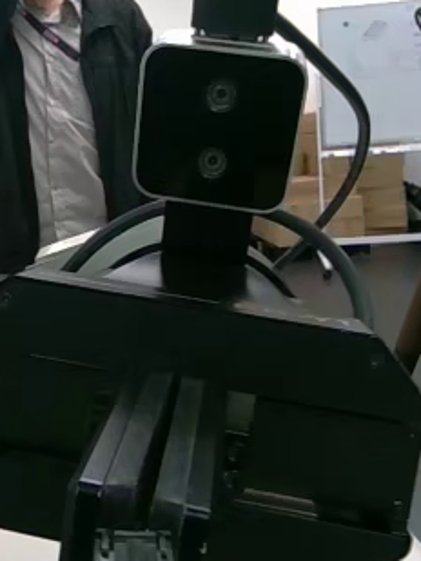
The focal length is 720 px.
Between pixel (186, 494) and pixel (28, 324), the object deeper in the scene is pixel (28, 324).
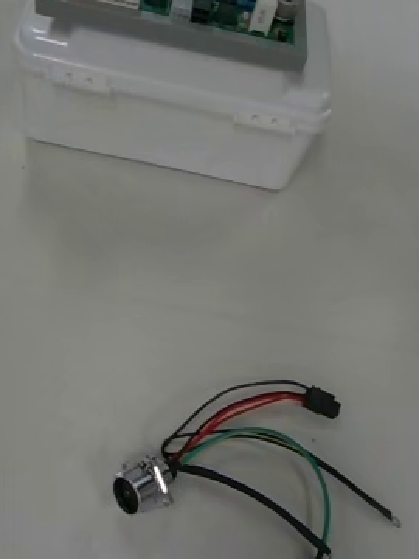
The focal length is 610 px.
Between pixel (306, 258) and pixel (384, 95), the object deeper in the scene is pixel (384, 95).
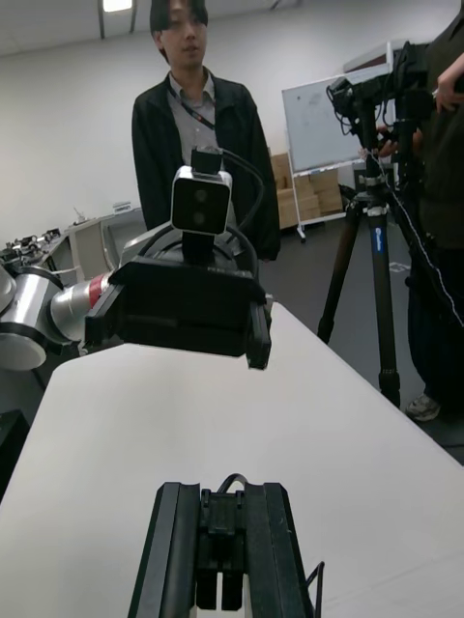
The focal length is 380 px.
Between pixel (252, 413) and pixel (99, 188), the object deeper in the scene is pixel (99, 188).
